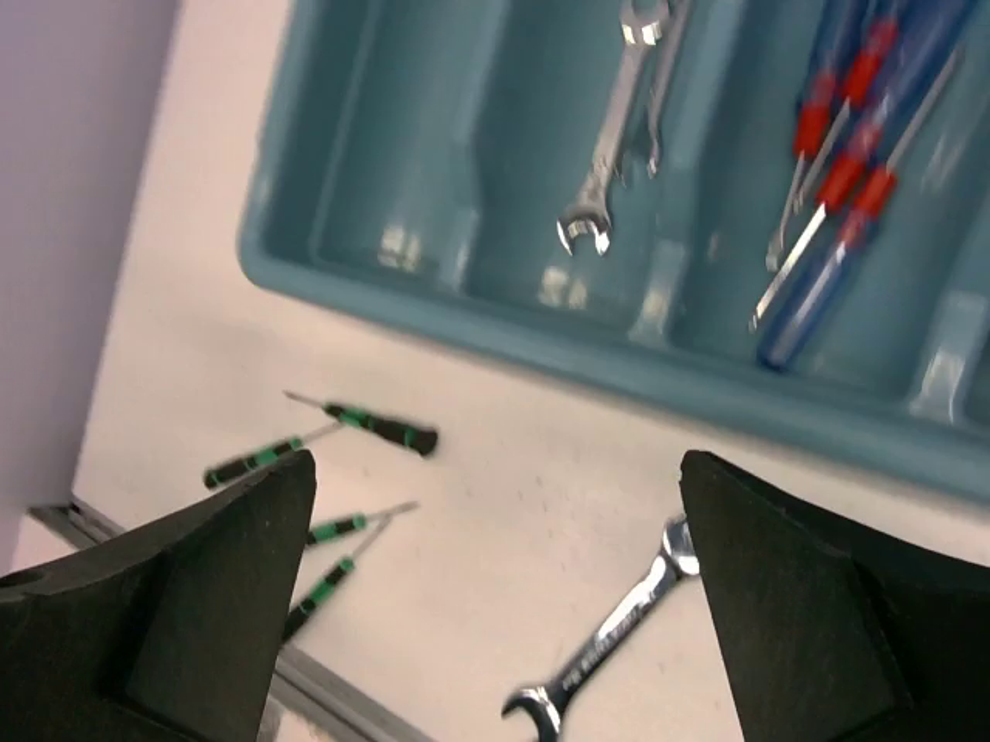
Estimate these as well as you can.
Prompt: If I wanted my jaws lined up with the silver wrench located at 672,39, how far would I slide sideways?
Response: 102mm right

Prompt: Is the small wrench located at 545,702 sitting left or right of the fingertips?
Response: right

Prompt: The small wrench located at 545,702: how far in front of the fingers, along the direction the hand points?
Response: 12mm

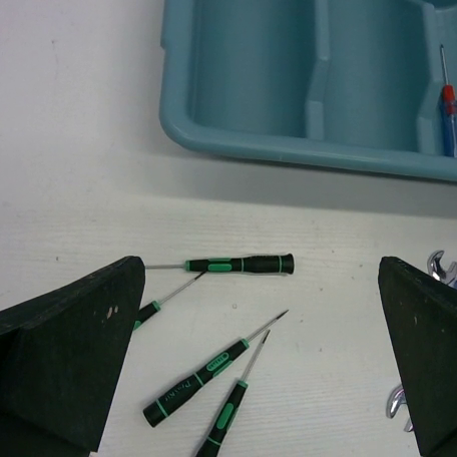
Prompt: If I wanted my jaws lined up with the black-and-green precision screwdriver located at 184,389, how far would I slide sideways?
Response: 67mm left

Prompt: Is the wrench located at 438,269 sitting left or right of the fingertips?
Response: right

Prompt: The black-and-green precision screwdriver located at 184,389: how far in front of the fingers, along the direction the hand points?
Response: 12mm

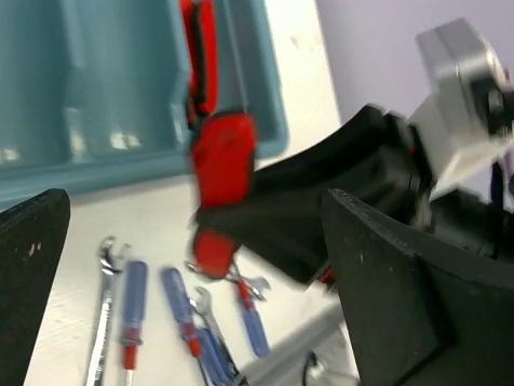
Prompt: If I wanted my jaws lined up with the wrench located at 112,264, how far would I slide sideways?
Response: 93mm left

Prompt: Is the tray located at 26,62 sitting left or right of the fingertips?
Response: left

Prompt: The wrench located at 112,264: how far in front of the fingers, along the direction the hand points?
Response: 101mm

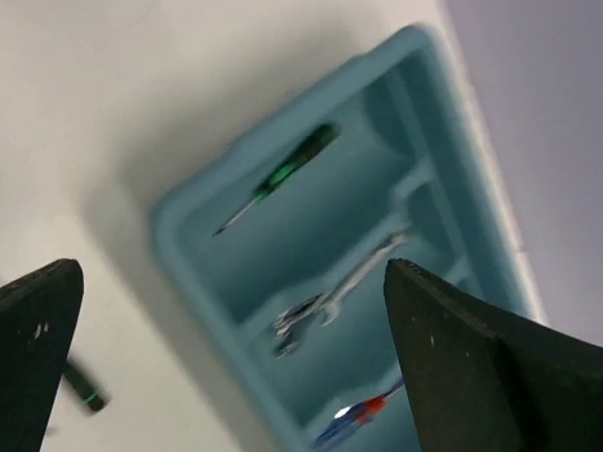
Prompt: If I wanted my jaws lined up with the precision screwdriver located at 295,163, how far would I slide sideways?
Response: 46mm right

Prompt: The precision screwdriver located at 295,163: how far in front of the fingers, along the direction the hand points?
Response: 243mm

